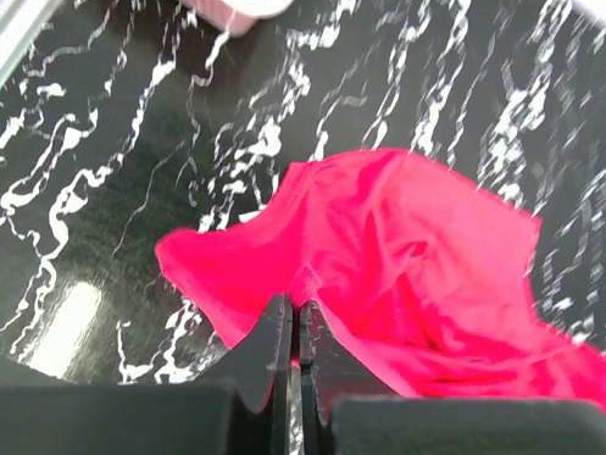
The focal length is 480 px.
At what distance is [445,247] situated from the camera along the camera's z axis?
0.487 metres

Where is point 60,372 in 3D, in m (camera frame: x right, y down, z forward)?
(-0.207, 0.124, 0.398)

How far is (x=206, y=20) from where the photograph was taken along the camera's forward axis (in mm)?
504

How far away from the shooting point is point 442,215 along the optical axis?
1.631 feet

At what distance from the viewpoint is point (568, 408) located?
3.4cm

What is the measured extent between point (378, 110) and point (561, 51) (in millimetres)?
304

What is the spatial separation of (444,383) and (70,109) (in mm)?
435

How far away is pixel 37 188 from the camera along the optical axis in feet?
1.386

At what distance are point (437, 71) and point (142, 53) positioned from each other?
1.107ft

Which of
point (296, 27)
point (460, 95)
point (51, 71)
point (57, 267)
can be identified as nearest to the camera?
point (57, 267)

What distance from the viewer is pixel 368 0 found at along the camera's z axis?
571mm

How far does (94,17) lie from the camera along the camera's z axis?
1.543ft

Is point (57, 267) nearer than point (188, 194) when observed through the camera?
Yes

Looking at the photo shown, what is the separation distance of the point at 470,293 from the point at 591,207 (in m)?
0.260

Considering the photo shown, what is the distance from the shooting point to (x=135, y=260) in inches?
17.12

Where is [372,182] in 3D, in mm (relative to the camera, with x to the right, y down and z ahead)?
(69, -44, 478)

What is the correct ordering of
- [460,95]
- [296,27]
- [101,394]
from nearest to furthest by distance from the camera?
1. [101,394]
2. [296,27]
3. [460,95]

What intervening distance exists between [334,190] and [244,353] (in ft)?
1.249

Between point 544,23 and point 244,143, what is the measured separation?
0.460 metres

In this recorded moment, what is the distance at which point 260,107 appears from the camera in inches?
19.76

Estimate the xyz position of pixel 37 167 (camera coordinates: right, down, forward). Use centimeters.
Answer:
(-23.8, -5.3, 42.6)

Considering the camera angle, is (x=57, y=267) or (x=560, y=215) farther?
(x=560, y=215)

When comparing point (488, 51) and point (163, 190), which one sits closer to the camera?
point (163, 190)
